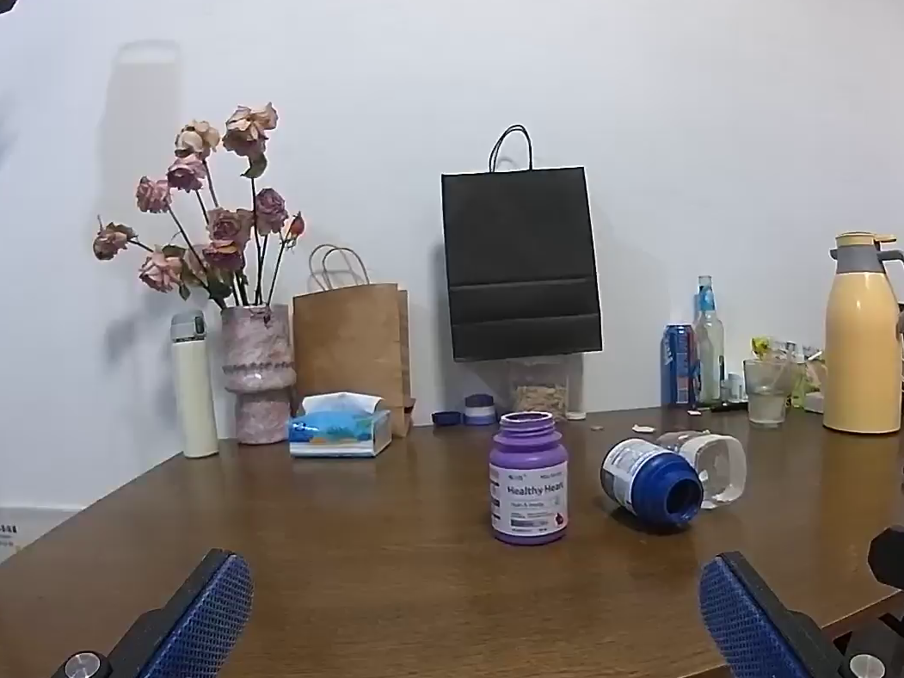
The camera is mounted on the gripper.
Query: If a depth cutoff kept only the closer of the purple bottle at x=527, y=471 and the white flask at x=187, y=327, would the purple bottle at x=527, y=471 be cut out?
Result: no
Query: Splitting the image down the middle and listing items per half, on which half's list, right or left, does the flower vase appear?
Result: left
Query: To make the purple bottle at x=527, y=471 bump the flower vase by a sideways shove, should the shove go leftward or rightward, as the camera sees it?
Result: leftward
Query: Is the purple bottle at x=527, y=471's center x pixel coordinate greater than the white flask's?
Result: yes
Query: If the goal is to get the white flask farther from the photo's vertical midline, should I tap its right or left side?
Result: right
